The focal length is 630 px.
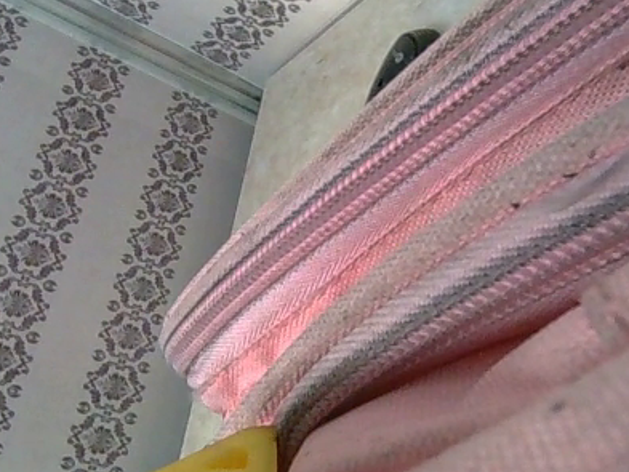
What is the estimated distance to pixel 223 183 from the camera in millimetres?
857

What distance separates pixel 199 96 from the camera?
2.835ft

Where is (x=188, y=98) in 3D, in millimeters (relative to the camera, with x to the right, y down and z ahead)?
(-174, -189, 855)

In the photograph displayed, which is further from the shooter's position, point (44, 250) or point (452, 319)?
point (44, 250)

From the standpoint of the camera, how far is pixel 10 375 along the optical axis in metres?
0.655

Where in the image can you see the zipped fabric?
(520,234)

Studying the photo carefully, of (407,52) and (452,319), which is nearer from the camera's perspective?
(452,319)

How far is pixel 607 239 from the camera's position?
0.083 metres

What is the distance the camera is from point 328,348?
0.097 meters

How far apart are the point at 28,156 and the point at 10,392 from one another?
267mm

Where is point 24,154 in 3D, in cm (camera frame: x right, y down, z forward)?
(-33.7, -9.5, 71.3)

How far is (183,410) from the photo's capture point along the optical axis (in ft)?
2.474

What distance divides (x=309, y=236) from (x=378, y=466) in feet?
0.171

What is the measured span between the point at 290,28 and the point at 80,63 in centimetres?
26.8

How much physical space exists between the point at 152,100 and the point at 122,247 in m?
0.206

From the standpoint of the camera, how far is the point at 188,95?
2.806ft

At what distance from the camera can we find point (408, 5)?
595 mm

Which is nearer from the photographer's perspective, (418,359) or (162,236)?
(418,359)
